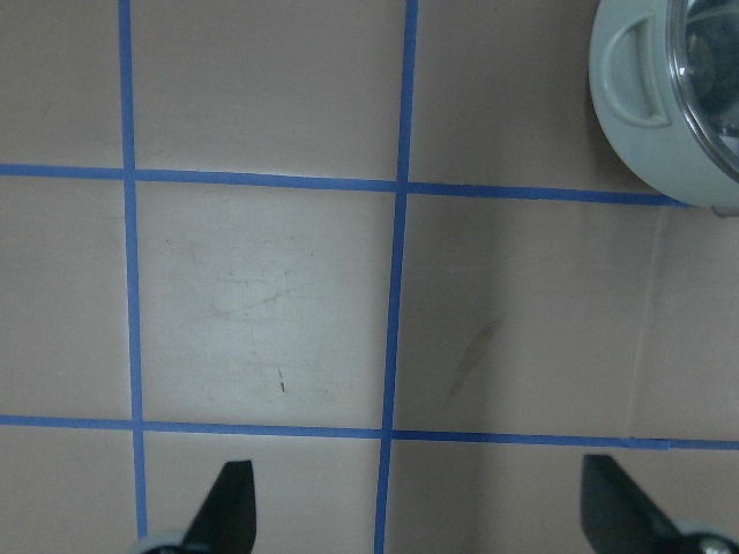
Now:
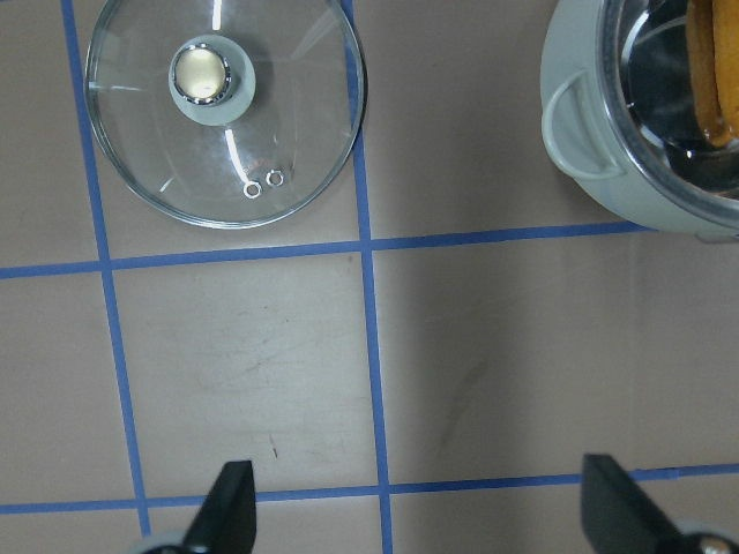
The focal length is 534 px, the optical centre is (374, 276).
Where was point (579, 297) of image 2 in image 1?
[601, 264]
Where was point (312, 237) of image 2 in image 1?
[348, 171]
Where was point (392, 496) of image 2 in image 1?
[393, 441]
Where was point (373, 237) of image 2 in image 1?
[410, 179]
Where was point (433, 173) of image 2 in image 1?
[479, 122]
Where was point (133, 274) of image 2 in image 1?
[158, 187]
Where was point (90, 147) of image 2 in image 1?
[128, 47]
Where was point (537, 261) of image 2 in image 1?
[567, 223]
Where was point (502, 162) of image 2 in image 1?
[548, 120]
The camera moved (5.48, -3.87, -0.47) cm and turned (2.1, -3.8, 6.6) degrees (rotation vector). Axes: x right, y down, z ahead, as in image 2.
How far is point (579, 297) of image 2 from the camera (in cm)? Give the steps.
In image 1: (601, 264)
Lens distortion: small
Without the rotation = (601, 264) rotated by (-2.1, 3.8, -6.6) degrees = (642, 255)
Parallax in x = 642 - 579 = 63 px
Pixels from centre = 642 - 374 = 268 px
Depth = (focal length * move right - pixels from centre * move ahead) / parallax = (534 * 5.48 - 268 * (-0.47)) / 63 = (2926.32 - (-125.96)) / 63 = 3052.28 / 63 = 48.4 cm
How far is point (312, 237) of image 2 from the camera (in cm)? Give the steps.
In image 1: (348, 171)
Lens distortion: small
Without the rotation = (348, 171) rotated by (-2.1, 3.8, -6.6) degrees = (373, 193)
Parallax in x = 373 - 312 = 61 px
Pixels from centre = 373 - 374 = -1 px
Depth = (focal length * move right - pixels from centre * move ahead) / parallax = (534 * 5.48 - (-1) * (-0.47)) / 61 = (2926.32 - 0.47) / 61 = 2925.85 / 61 = 48.0 cm
